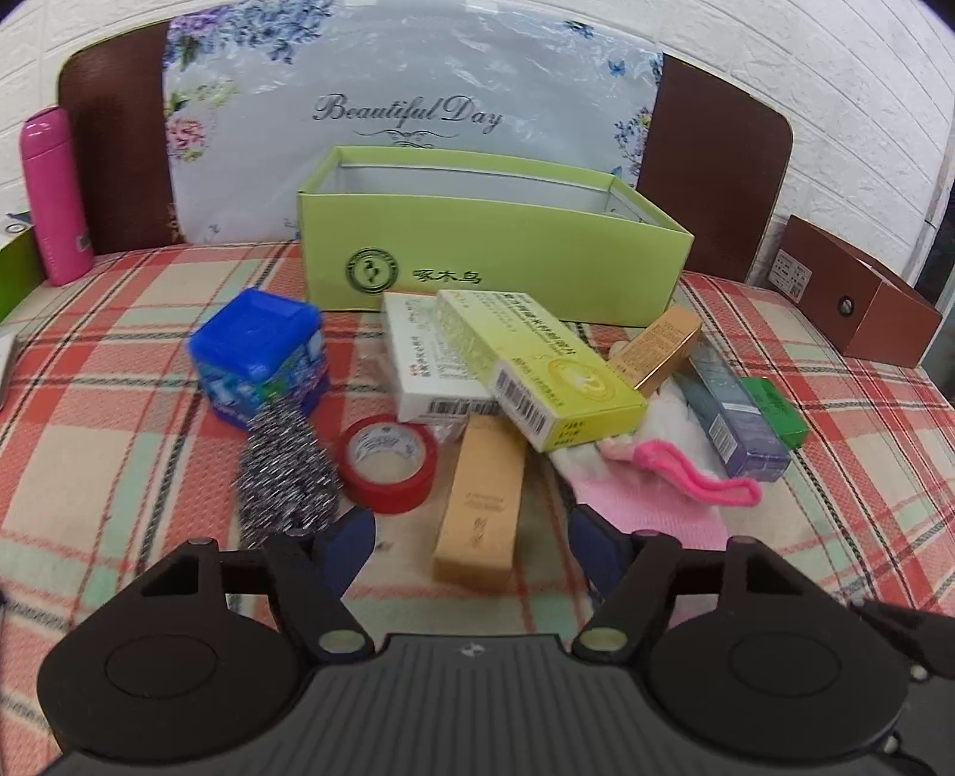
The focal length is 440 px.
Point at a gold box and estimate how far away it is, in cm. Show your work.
Position in the image: (480, 508)
Edges: (449, 494), (519, 510)
Apparent size = sqrt((519 - 449)^2 + (510 - 494)^2) = 72 px
Real size: about 3.0 cm
Depth = focal length * real size / apparent size = 440 * 3.0 / 72 = 18.3 cm
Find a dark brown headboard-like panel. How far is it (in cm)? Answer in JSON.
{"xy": [716, 149], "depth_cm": 38.0}
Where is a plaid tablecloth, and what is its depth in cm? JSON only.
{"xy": [120, 418], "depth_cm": 20.4}
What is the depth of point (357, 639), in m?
0.061
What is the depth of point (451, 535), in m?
0.168
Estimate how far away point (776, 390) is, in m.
0.289
